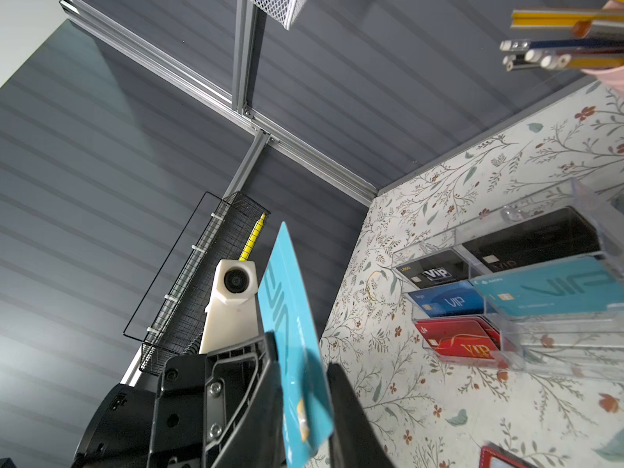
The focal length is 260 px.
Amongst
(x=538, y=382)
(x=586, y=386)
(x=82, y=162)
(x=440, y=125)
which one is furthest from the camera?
(x=82, y=162)

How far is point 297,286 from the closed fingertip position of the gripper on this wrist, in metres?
0.031

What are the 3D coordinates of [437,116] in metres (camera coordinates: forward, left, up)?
(0.512, -0.242, 0.213)

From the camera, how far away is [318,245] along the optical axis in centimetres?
77.9

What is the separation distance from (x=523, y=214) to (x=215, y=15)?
606mm

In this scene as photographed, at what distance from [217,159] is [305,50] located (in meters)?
0.353

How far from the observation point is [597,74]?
0.200 meters

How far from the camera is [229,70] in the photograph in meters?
0.625

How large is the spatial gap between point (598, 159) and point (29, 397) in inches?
38.90

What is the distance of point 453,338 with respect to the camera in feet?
0.987

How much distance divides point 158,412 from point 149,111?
727mm

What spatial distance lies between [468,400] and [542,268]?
0.543ft

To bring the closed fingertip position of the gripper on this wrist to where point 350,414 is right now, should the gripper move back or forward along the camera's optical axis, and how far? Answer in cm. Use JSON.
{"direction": "back", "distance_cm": 2.5}

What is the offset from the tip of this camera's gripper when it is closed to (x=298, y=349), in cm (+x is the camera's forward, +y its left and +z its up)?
(0.7, 0.2, 0.7)

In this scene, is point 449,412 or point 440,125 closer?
point 449,412

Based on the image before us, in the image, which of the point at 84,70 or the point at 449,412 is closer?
the point at 449,412

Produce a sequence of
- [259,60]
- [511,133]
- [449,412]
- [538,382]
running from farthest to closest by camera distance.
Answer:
[259,60] → [511,133] → [449,412] → [538,382]

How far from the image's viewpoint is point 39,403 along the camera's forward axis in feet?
1.740

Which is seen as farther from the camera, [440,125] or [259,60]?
[259,60]

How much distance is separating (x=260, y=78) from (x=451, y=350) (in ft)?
2.049

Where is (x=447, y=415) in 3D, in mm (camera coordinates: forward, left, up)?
(303, -151, -191)

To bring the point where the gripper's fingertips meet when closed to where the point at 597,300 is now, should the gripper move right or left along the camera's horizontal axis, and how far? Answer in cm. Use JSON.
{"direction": "right", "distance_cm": 21.3}

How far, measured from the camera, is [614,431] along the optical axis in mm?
193

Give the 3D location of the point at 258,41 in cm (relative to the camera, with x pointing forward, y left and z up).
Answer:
(52.0, 10.9, 36.5)

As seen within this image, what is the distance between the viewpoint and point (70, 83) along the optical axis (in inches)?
24.35

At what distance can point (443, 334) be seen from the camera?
12.15 inches

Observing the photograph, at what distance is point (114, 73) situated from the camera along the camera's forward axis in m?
0.652
